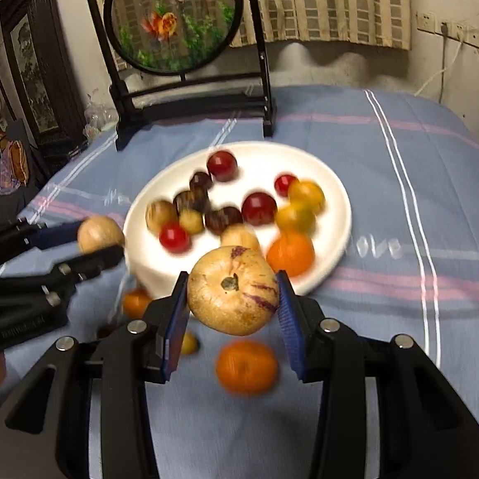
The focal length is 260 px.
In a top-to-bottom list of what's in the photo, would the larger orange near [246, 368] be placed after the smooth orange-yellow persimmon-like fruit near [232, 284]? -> yes
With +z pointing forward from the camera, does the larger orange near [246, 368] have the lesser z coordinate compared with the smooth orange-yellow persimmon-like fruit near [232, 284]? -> no
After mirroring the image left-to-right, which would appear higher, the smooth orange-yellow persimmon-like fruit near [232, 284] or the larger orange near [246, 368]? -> the smooth orange-yellow persimmon-like fruit
